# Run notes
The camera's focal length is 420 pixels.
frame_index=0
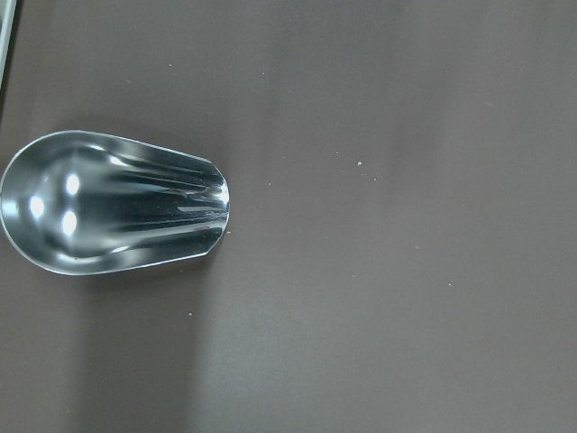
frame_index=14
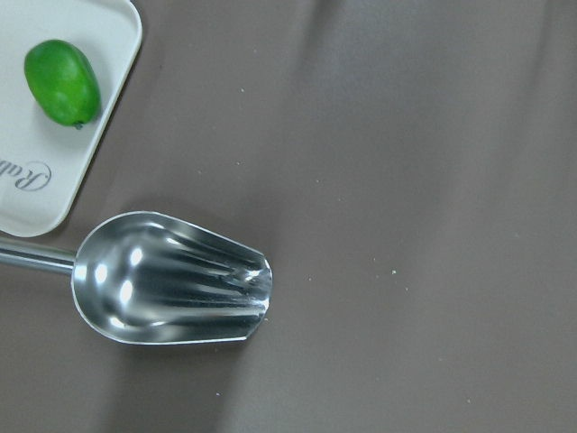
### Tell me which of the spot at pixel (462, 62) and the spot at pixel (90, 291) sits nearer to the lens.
the spot at pixel (90, 291)

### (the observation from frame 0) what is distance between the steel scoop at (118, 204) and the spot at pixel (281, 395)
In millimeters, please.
197 millimetres

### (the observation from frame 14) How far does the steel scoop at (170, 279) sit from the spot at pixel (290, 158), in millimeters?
141 millimetres

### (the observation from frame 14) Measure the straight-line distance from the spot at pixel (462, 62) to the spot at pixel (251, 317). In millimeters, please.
288 millimetres

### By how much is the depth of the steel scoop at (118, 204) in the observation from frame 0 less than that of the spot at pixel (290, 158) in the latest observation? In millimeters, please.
54 millimetres

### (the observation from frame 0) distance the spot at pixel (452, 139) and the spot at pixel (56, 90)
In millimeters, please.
303 millimetres

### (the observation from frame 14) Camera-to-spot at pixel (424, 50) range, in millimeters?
368 millimetres

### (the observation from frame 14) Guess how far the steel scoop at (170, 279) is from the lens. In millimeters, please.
334 millimetres

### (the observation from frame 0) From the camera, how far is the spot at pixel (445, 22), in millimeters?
315 millimetres

